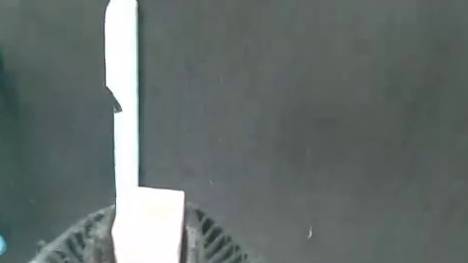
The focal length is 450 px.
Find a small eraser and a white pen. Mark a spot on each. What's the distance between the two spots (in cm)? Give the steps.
Small eraser: pixel (149, 225), depth ≈ 12.0 cm
White pen: pixel (122, 56), depth ≈ 25.7 cm
Difference across the image ≈ 8.0 cm
Depth difference = 25.7 - 12.0 = 13.7 cm
Distance = √(difference across the image² + depth difference²) = √(8.0² + 13.7²) = 15.9 cm
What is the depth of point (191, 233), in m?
0.120
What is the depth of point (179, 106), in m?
0.264
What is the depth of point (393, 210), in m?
0.275
